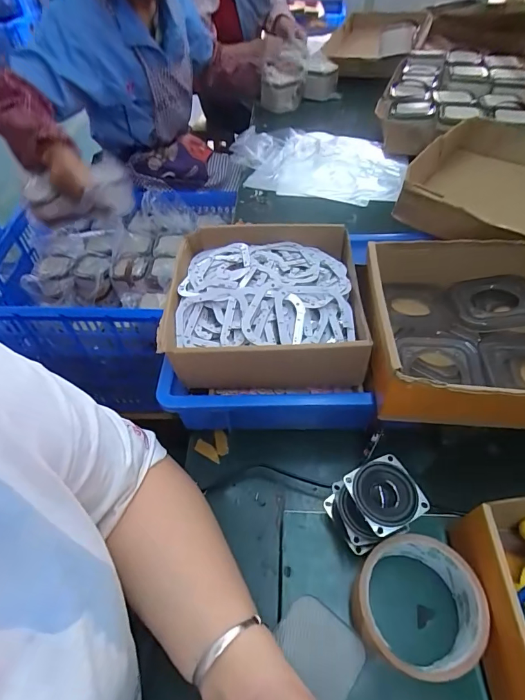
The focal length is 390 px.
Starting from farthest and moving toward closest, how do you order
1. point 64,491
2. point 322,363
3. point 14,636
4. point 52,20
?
point 52,20, point 322,363, point 64,491, point 14,636

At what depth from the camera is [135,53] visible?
828 mm

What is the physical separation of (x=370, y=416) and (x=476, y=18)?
157.8 centimetres

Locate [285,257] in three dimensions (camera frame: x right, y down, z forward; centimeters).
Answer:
(2.8, -11.4, 48.2)

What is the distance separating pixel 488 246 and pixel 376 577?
0.359 meters

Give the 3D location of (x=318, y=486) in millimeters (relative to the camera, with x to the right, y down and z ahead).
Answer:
(56, 138, 394)

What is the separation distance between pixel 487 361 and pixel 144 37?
0.924 metres

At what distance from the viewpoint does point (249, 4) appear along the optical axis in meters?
1.013

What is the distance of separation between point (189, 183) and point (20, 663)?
1091mm

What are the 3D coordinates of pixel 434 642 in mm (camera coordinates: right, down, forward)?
(132, 224, 299)

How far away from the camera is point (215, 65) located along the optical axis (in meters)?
1.022

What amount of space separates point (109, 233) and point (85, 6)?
42.9 centimetres

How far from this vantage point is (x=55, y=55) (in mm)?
752

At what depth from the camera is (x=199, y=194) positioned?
3.338 feet

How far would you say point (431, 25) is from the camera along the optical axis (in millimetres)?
1305

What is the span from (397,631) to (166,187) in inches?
40.87

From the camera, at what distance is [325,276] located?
1.535ft

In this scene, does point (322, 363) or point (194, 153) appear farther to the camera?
point (194, 153)

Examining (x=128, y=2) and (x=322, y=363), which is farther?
(x=128, y=2)

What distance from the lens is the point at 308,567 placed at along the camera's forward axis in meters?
0.333

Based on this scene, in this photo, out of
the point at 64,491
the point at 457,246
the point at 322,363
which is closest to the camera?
the point at 64,491

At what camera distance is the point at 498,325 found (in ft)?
1.338

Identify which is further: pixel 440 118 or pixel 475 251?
pixel 440 118
